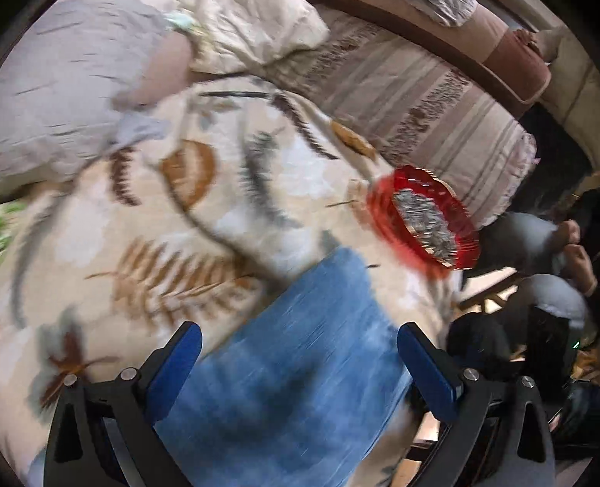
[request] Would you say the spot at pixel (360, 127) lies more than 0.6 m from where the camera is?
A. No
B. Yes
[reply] A
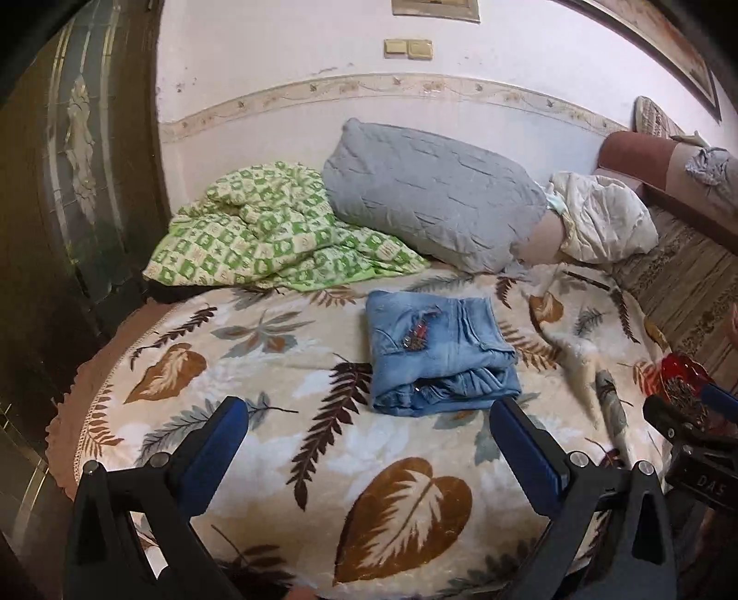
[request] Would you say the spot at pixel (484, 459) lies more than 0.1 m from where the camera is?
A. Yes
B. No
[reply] A
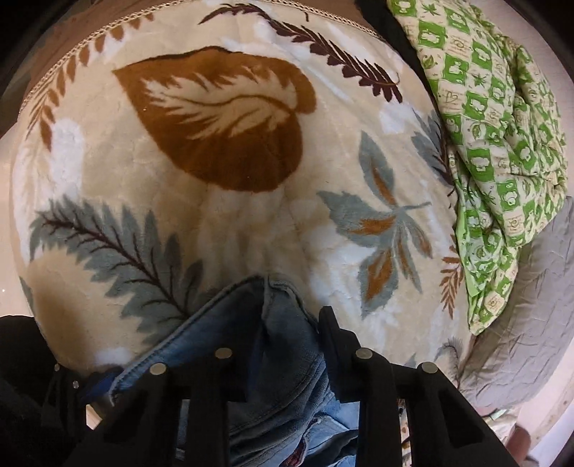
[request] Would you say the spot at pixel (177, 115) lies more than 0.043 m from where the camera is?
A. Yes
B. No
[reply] A
